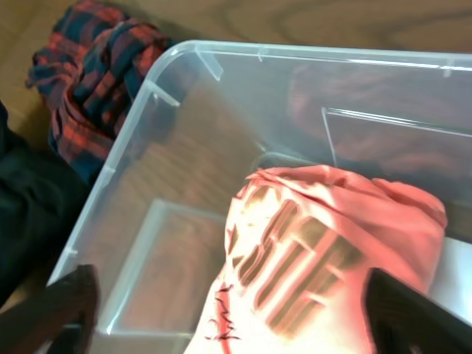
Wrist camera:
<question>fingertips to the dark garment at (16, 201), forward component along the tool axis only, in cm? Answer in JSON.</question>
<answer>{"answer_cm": 24.4}</answer>
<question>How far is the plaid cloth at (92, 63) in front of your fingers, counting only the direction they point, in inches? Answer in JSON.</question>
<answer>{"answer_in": 12.3}</answer>
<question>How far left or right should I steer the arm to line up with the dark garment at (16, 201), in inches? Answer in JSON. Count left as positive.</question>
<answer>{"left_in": 9.8}</answer>
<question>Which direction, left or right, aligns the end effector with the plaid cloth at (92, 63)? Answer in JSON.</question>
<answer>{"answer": "left"}</answer>
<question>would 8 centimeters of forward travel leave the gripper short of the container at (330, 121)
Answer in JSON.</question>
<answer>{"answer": true}</answer>
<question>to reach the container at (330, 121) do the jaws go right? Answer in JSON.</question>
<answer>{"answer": true}</answer>
